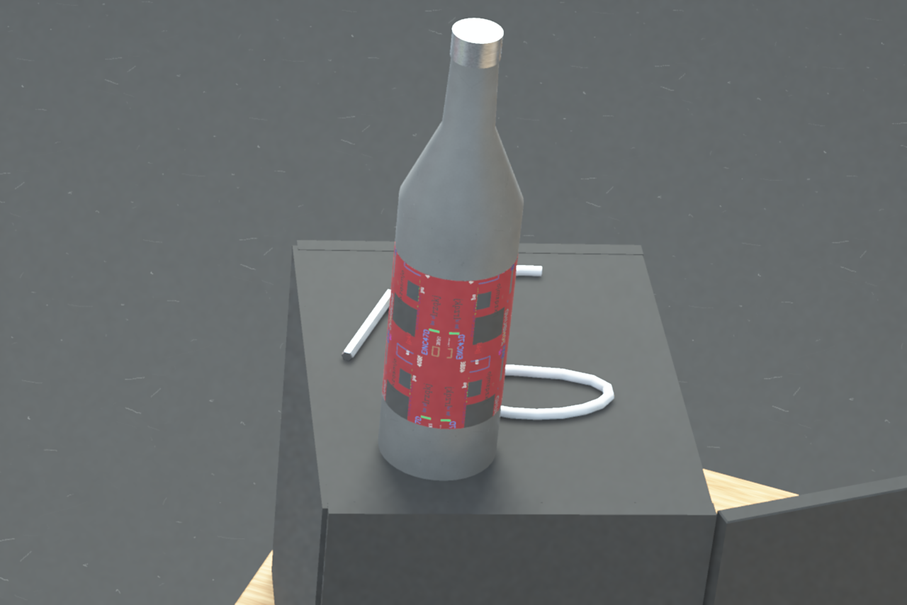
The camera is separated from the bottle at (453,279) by 1.94 meters.
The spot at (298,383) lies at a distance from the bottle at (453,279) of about 0.26 meters.
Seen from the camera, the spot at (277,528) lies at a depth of 2.34 meters.
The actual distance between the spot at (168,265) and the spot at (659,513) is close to 1.92 meters.
